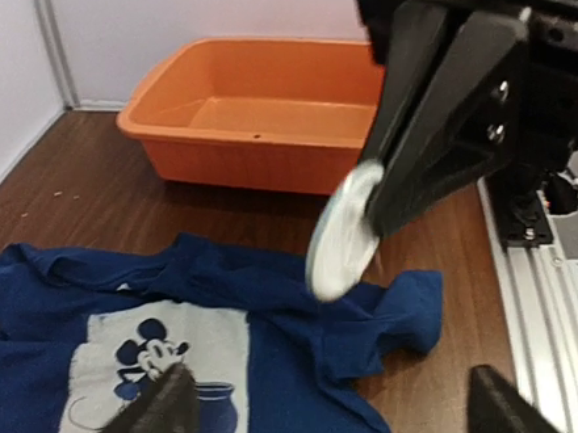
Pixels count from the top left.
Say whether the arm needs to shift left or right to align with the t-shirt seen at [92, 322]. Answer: Left.
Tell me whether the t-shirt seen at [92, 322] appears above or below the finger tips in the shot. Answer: Above.
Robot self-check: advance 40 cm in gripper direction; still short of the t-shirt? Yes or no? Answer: No.
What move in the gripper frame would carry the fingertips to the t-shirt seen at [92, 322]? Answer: Left: 24.0 cm; down: 21.9 cm; forward: 21.9 cm.
